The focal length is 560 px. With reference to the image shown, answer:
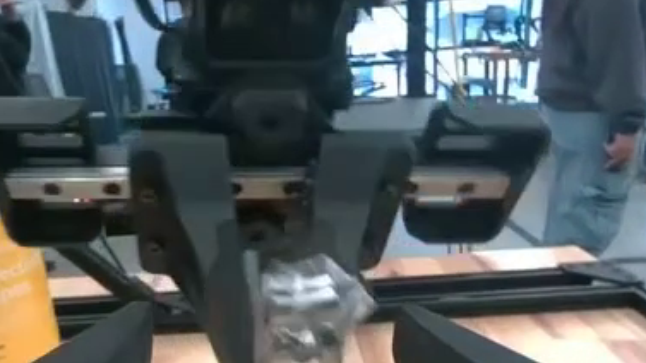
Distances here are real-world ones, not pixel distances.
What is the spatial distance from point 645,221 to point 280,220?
3816mm

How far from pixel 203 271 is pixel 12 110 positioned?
3.11 inches

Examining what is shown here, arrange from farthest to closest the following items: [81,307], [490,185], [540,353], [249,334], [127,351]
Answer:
1. [81,307]
2. [540,353]
3. [490,185]
4. [249,334]
5. [127,351]

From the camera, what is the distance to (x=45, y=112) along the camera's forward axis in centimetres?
16.4

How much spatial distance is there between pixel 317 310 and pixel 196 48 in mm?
104

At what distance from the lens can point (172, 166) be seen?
16.0 cm

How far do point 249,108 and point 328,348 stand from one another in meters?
0.092

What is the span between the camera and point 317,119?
193mm

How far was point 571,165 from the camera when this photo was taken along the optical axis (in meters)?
1.816

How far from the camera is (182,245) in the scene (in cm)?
16.9

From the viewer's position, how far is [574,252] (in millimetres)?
758

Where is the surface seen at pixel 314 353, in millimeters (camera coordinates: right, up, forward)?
(-2, -38, 121)

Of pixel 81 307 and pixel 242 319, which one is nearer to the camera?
pixel 242 319

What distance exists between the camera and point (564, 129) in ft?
5.874

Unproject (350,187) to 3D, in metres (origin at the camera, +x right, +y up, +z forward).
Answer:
(0.008, -0.002, 0.172)

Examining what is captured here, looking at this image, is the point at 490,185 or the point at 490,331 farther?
the point at 490,331

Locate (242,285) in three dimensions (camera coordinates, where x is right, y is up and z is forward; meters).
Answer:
(-0.022, -0.028, 0.148)

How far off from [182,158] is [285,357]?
0.069 meters

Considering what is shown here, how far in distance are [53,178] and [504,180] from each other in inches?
6.04

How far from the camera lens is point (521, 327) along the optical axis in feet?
1.946

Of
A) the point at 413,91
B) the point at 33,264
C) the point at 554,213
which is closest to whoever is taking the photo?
the point at 33,264

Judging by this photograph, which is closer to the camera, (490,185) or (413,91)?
(490,185)

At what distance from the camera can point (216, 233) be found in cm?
15.6
